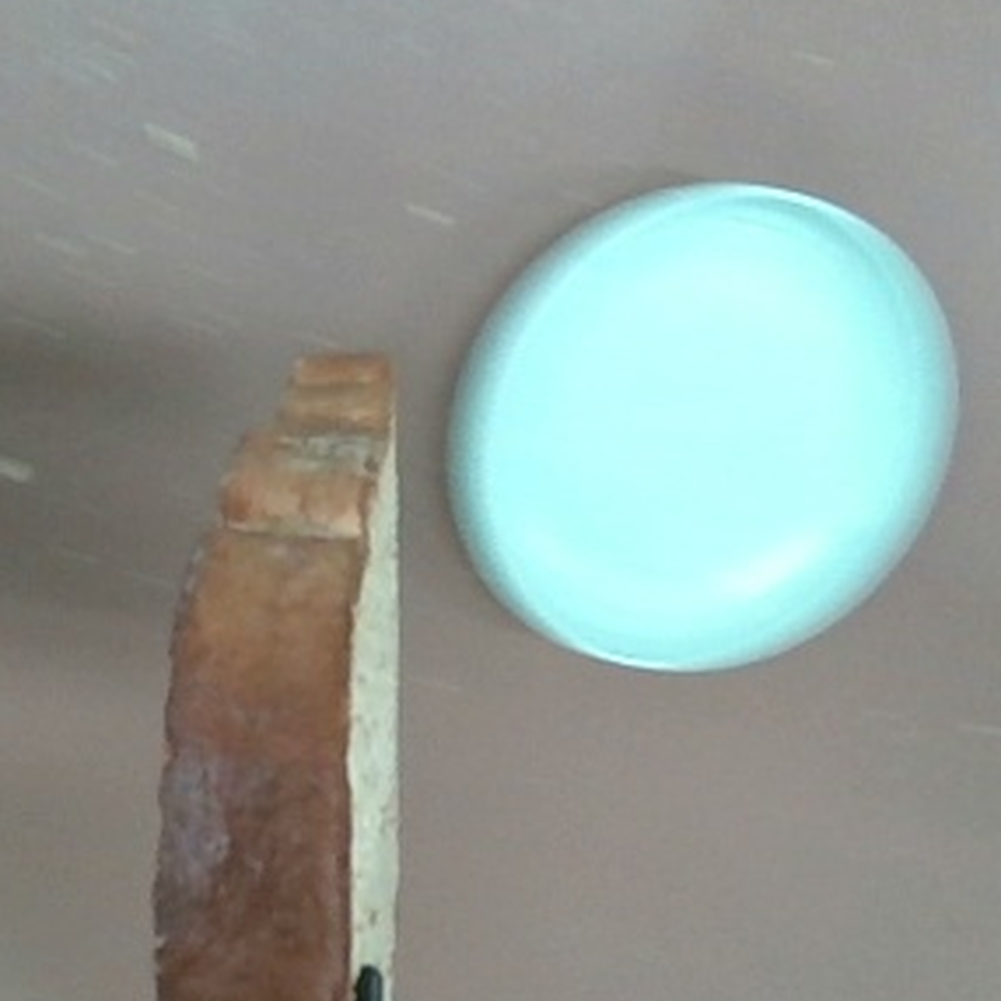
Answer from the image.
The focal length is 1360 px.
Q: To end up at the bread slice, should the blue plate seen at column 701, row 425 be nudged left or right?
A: Left.
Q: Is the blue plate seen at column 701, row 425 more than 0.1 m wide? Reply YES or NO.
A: YES.
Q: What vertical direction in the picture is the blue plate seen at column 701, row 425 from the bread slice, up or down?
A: Up.
